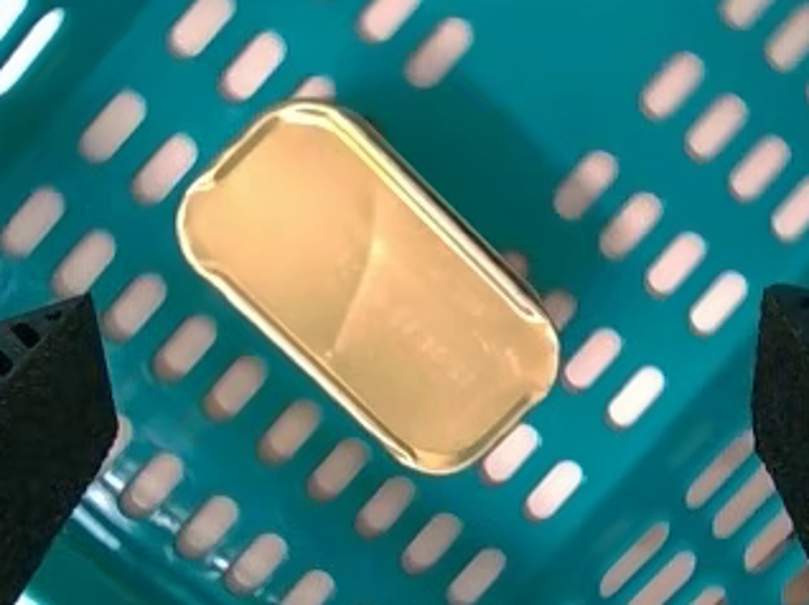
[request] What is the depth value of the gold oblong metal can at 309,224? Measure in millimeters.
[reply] Roughly 223 mm.
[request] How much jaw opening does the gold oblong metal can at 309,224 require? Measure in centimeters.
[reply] I'd say 5.0 cm.
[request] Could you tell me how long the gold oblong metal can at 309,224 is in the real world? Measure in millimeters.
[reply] close to 91 mm
